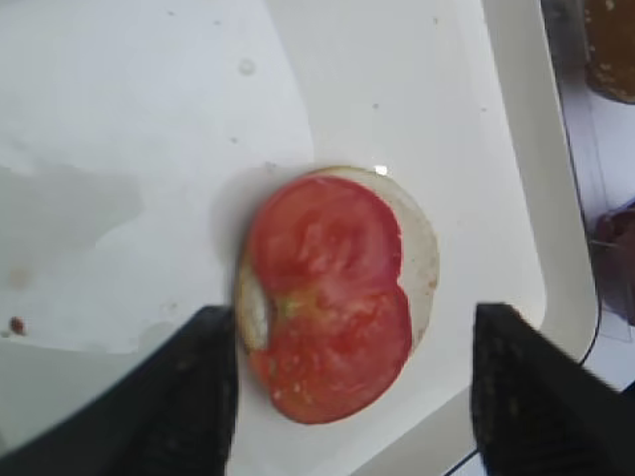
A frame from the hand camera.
- To slide the tray at x=128, y=88 toward the centre of the photo, which side of it should I push, left or right?
= left
- Suppose the picture is rotated 270 degrees counterclockwise. Is the tray at x=128, y=88 then in the bottom or top half?
= top
